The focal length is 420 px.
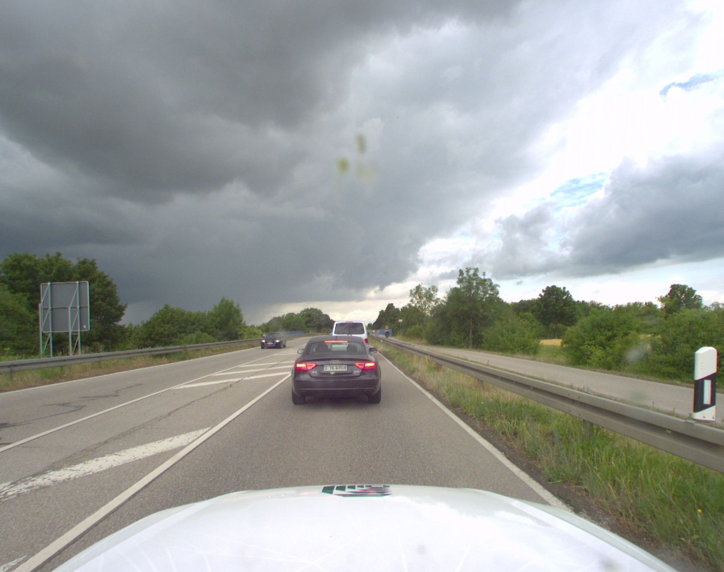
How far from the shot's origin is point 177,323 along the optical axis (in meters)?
40.3

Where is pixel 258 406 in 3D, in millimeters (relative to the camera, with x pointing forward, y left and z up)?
(8042, 2056, -2392)

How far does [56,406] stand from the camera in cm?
835

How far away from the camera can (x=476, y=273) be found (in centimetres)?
3070

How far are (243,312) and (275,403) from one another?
38.7 meters

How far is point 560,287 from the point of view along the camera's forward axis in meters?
69.9

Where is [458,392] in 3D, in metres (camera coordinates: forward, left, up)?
(7.37, -1.73, -1.91)

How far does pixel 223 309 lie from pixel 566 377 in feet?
126

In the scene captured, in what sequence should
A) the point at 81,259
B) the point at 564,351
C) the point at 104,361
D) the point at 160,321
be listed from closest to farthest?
the point at 104,361 < the point at 564,351 < the point at 81,259 < the point at 160,321

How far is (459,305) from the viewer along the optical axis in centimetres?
3075

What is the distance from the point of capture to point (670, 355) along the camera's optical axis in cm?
1183

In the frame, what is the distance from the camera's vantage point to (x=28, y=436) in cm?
582

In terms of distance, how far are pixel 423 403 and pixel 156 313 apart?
4777 centimetres

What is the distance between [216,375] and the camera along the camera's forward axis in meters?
14.1

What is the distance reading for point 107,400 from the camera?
8784 mm

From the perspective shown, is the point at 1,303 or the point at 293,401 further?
the point at 1,303

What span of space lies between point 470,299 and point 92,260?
30144mm

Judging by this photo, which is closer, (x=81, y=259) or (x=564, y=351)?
(x=564, y=351)

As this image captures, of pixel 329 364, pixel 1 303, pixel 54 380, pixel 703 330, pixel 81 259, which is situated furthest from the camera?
pixel 81 259

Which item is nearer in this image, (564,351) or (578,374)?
(578,374)

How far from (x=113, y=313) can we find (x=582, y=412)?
35.1 meters

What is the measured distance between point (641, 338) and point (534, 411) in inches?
457

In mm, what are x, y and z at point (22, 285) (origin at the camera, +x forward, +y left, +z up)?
(29465, 24491, 10)
